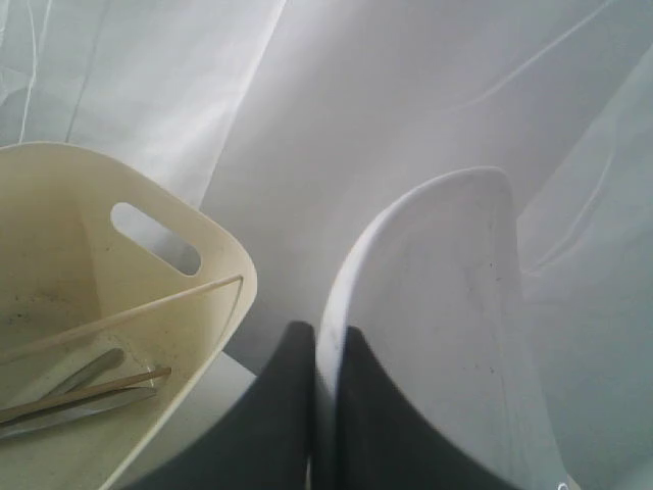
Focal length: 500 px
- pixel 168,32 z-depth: 452 millimetres
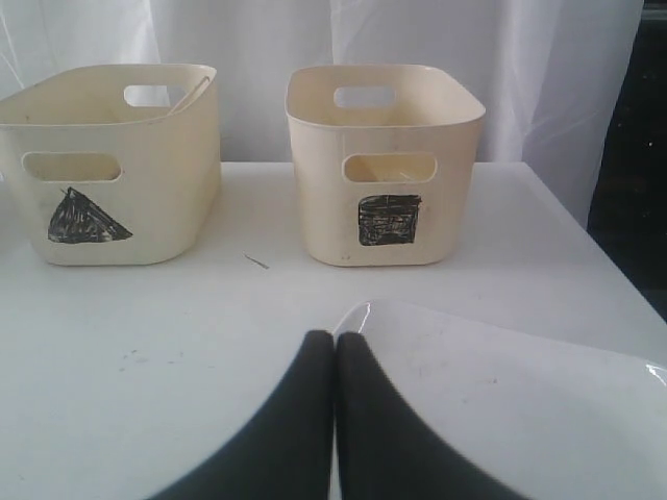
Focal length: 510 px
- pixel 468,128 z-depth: 392 millimetres
